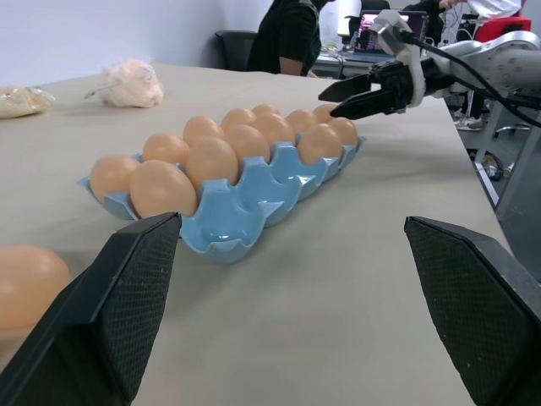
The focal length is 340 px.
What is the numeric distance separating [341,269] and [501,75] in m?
0.32

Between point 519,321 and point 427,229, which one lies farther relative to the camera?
point 427,229

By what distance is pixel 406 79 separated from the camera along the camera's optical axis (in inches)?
14.61

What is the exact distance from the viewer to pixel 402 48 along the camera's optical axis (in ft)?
1.19

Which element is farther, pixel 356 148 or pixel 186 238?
pixel 356 148

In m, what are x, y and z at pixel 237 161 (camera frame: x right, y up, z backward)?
(-0.022, 0.033, -0.254)

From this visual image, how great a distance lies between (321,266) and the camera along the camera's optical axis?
204 mm

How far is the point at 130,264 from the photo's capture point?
2.67 inches

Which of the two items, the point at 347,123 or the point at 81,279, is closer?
the point at 81,279

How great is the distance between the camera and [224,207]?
213 millimetres

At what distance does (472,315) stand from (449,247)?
0.054ft

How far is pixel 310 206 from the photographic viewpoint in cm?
27.2

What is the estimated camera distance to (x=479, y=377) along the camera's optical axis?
68 millimetres

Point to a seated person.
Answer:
(292, 35)

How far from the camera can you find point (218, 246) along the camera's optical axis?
0.608 ft

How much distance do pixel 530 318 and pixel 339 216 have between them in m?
0.20

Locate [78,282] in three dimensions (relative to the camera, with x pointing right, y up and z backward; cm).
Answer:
(-3.6, -1.5, -6.4)

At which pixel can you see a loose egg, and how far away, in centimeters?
(30, 283), 14.7 centimeters

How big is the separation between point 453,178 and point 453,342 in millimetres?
293

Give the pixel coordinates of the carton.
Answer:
[253,212]
